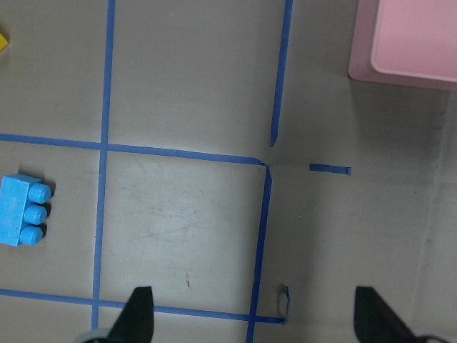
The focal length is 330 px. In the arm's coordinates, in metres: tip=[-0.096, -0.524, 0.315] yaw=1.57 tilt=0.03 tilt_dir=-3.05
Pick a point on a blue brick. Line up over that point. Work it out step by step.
Blue brick: at (21, 192)
Where the gripper would land: (241, 195)
Gap right in the picture ≈ -0.301 m
Gap up in the picture ≈ 0.014 m
Picture right, in the arm's axes = (cos(yaw), sin(yaw)) = (cos(1.57), sin(1.57)) = (0.001, 1.000)
Picture up, in the arm's axes = (-sin(yaw), cos(yaw)) = (-1.000, 0.001)
Move = gap right · picture right + gap up · picture up = -0.301 · (0.001, 1.000) + 0.014 · (-1.000, 0.001) = (-0.014, -0.301) m
Goal = tip + move = (-0.096, -0.524) + (-0.014, -0.301) = (-0.110, -0.825) m
Length of the move = √((-0.014)² + (-0.301)²) = 0.301 m
Lined up already (within 0.02 m)? 0.301 ≥ 0.02, so no
